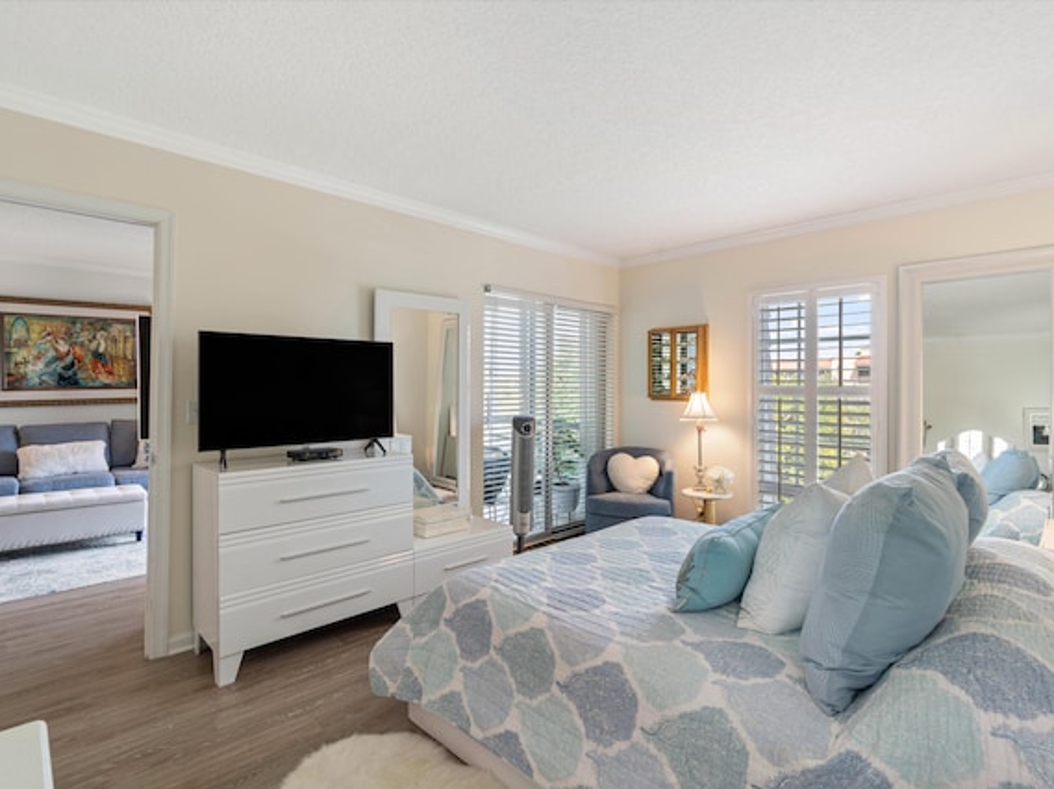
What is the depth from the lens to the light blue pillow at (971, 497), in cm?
159.4
